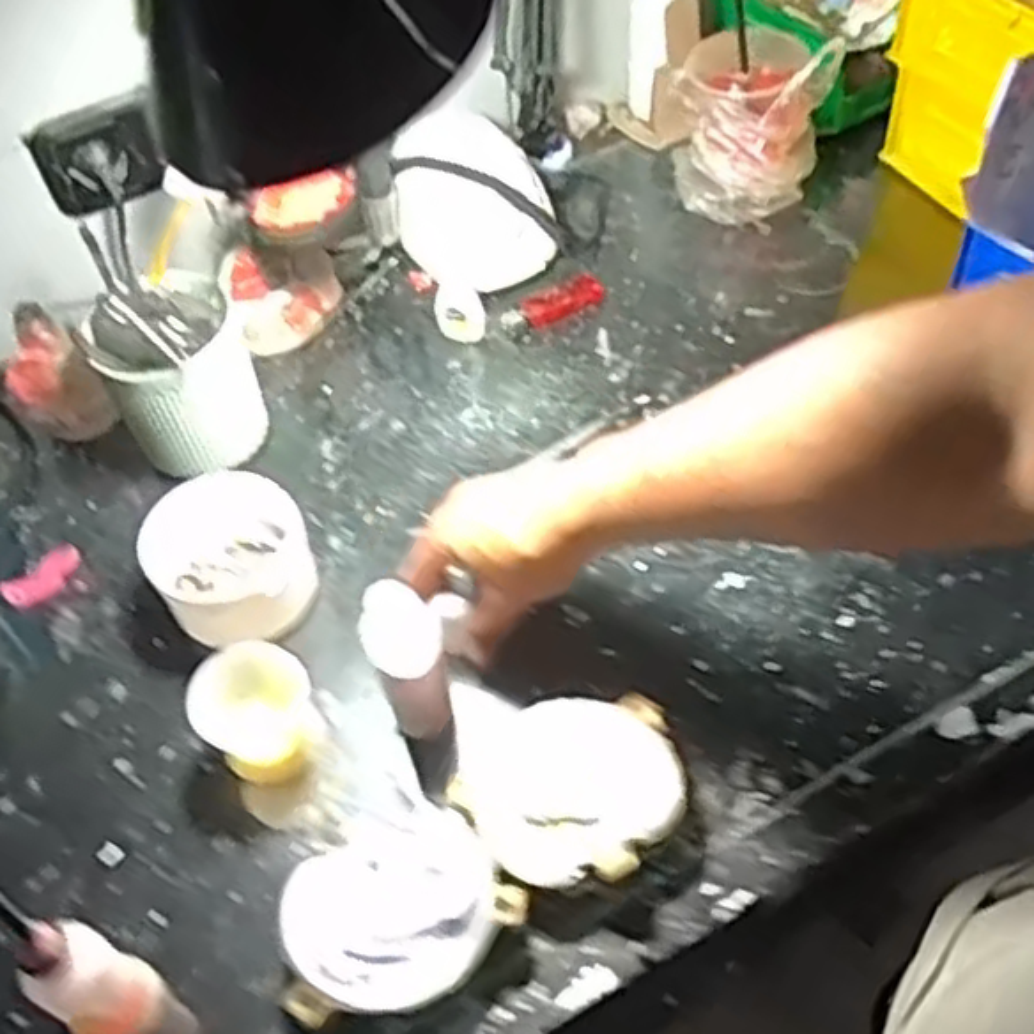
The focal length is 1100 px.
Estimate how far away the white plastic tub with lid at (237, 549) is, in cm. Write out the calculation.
Edges: (137, 559), (315, 559)
Real span ≈ 11.2 cm
Apparent span = 315 − 137 = 178 px
Distance = focal length × real span / apparent span = 1100 × 11.2 / 178 = 69.2 cm
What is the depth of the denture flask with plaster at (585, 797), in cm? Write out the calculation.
Edges: (453, 786), (688, 786)
Real span ≈ 12.5 cm
Apparent span = 688 − 453 = 235 px
Distance = focal length × real span / apparent span = 1100 × 12.5 / 235 = 58.5 cm
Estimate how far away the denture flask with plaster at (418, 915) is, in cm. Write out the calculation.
Edges: (281, 1006), (527, 893)
Real span ≈ 13.6 cm
Apparent span = √((527 − 281)² + (1006 − 893)²) = 271 px
Distance = focal length × real span / apparent span = 1100 × 13.6 / 271 = 55.2 cm
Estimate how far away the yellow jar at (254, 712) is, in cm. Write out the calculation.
Edges: (257, 640), (257, 785)
Real span ≈ 8.1 cm
Apparent span = 785 − 640 = 145 px
Distance = focal length × real span / apparent span = 1100 × 8.1 / 145 = 61.4 cm
